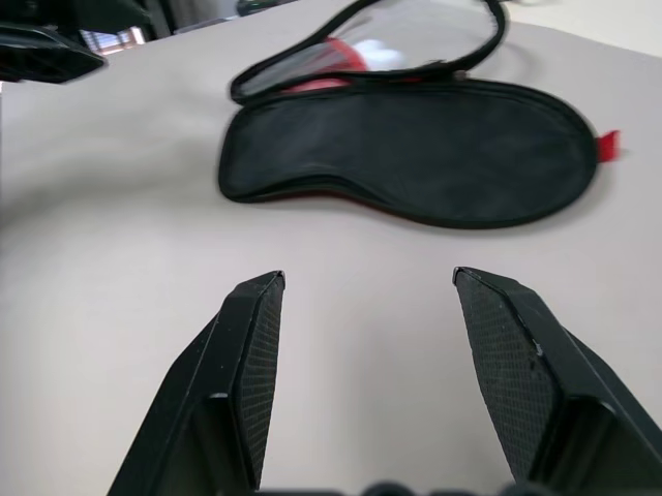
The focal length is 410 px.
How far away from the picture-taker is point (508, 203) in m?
0.245

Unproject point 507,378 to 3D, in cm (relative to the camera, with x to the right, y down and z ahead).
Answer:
(3.4, 2.4, 7.4)

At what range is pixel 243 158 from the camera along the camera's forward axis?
12.31 inches

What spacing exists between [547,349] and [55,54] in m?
0.278

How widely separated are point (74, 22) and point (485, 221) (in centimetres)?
27.6

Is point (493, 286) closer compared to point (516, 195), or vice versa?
point (493, 286)

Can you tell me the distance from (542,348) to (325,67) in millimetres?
370

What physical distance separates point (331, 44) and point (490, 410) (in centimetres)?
42.6

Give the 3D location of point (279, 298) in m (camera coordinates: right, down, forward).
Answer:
(-0.012, 0.013, 0.105)

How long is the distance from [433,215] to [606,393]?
18.8 cm

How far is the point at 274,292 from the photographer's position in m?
0.094

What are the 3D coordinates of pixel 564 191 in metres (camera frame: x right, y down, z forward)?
(0.148, -0.034, 0.248)

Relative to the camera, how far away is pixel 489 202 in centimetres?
24.8

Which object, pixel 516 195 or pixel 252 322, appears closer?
pixel 252 322

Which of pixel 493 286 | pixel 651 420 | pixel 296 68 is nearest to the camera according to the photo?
pixel 651 420

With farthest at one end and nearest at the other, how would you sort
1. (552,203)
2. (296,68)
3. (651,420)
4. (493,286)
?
1. (296,68)
2. (552,203)
3. (493,286)
4. (651,420)

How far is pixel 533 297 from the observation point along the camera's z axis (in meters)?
0.076

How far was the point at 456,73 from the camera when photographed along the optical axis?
341mm

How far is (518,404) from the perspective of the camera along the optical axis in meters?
0.070

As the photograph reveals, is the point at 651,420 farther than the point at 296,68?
No

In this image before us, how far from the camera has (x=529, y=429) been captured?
6.6 cm

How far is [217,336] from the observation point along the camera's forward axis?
70 millimetres

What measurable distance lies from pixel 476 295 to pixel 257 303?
0.049m
